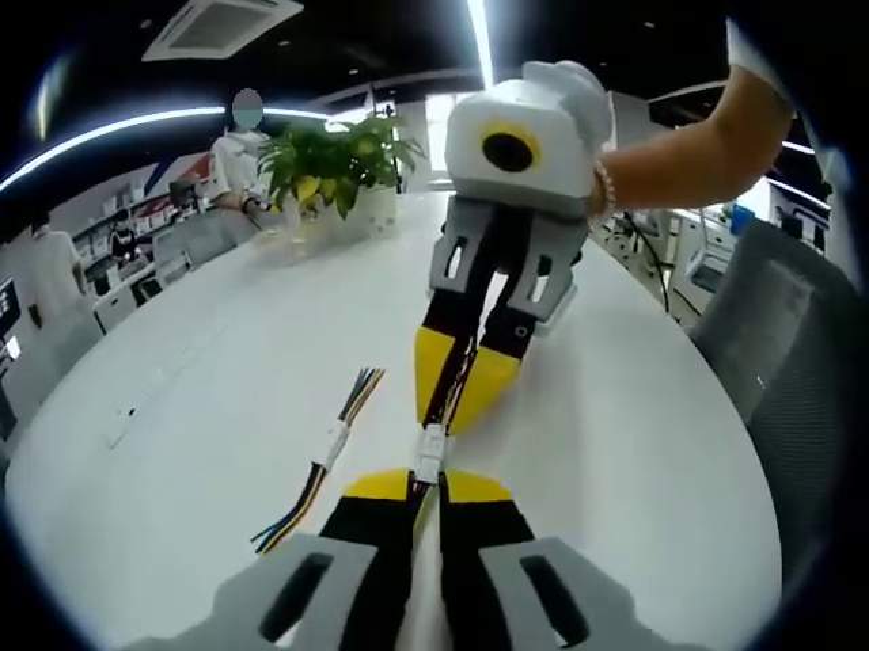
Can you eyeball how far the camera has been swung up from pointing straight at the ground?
59 deg.
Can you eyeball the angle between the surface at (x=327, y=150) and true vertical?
10 deg.
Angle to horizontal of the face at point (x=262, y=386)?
0 deg.
